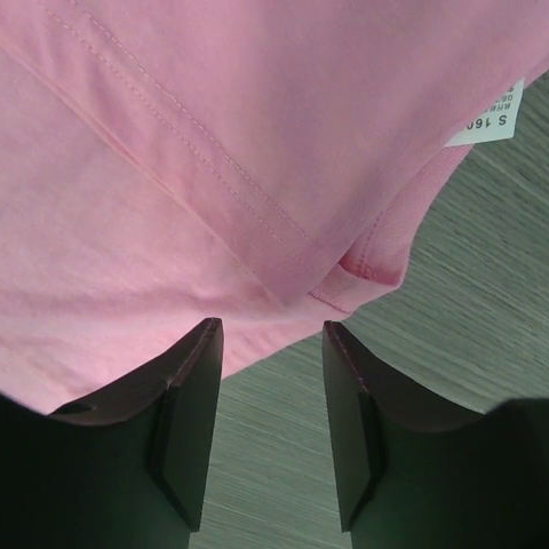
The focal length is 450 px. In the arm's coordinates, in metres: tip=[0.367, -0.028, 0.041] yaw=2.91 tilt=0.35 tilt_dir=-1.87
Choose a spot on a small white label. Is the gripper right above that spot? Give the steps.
Small white label: at (494, 125)
Where the gripper would land: (269, 289)
Error right in the picture ≈ 0.069 m
Error up in the picture ≈ 0.062 m
Picture right, in the arm's axes = (cos(yaw), sin(yaw)) = (cos(2.91), sin(2.91)) = (-0.973, 0.230)
Picture up, in the arm's axes = (-sin(yaw), cos(yaw)) = (-0.230, -0.973)
Move = error right × picture right + error up × picture up = 0.069 × (-0.973, 0.230) + 0.062 × (-0.230, -0.973) = (-0.081, -0.044) m
Target = tip + move = (0.367, -0.028) + (-0.081, -0.044) = (0.286, -0.072) m
Distance to move = √((-0.081)² + (-0.044)²) = 0.092 m
Lined up (within 0.02 m)? 0.092 ≥ 0.02, so no
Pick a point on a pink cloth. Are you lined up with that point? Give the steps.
Pink cloth: at (137, 168)
Where the gripper would land: (269, 289)
Error right in the picture ≈ -0.044 m
Error up in the picture ≈ 0.046 m
Picture right, in the arm's axes = (cos(yaw), sin(yaw)) = (cos(2.91), sin(2.91)) = (-0.973, 0.230)
Picture up, in the arm's axes = (-sin(yaw), cos(yaw)) = (-0.230, -0.973)
Move = error right × picture right + error up × picture up = -0.044 × (-0.973, 0.230) + 0.046 × (-0.230, -0.973) = (0.032, -0.055) m
Target = tip + move = (0.367, -0.028) + (0.032, -0.055) = (0.399, -0.083) m
Distance to move = √(0.032² + (-0.055)²) = 0.064 m
Lined up (within 0.02 m)? 0.064 ≥ 0.02, so no
